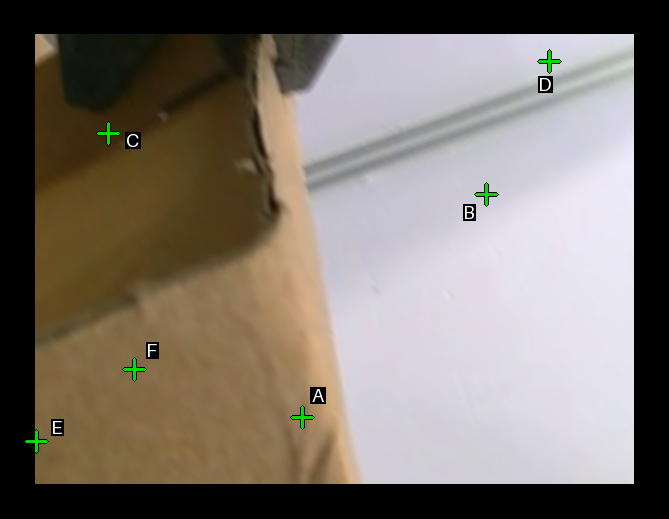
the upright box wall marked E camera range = 10 cm.
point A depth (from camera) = 11 cm.
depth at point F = 10 cm.
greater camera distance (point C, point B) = Point B.
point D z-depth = 98 cm.
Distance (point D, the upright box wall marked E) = 95 cm.
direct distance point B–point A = 81 cm.
